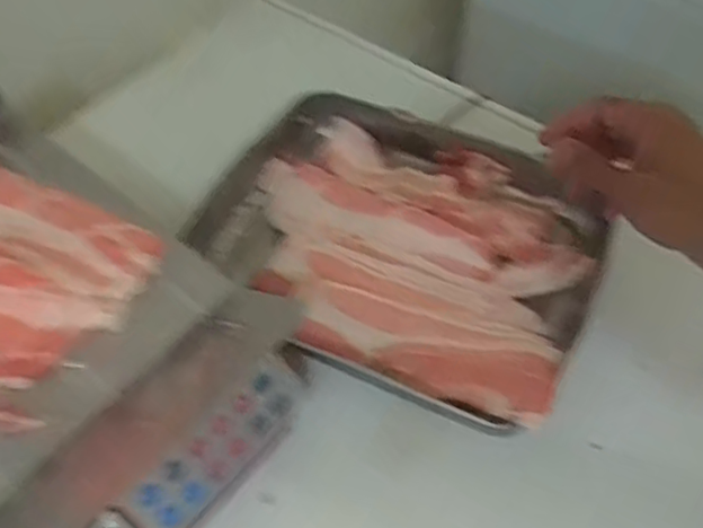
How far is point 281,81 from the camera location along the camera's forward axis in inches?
29.94

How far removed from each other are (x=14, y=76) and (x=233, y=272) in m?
0.352

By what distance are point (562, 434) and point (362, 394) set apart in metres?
0.145

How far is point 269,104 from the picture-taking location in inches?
30.26

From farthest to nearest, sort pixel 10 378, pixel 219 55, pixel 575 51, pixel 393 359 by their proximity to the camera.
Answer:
1. pixel 575 51
2. pixel 219 55
3. pixel 393 359
4. pixel 10 378

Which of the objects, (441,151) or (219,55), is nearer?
(441,151)

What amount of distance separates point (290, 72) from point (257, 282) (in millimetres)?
295

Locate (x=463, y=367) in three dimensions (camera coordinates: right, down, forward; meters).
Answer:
(0.079, 0.073, 0.498)

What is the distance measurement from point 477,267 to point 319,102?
22.1cm

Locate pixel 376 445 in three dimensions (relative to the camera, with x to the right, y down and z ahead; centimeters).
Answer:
(1.7, 12.3, 48.2)

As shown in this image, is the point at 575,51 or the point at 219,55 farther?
the point at 575,51

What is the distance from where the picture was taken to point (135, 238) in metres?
0.451

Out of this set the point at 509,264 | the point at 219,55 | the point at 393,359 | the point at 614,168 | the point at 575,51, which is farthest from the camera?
the point at 575,51

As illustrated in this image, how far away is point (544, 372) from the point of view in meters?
0.474

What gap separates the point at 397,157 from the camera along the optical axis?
2.072ft

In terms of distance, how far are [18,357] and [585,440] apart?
37.5 cm

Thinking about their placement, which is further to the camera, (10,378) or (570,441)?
(570,441)

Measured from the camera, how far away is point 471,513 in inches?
18.65

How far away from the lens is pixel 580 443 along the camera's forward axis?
0.497m

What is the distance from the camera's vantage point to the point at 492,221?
58.4cm

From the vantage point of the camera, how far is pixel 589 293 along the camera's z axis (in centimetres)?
54.5

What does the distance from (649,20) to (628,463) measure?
713 millimetres

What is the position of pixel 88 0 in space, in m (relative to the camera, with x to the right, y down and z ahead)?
(-0.271, -0.271, 0.729)
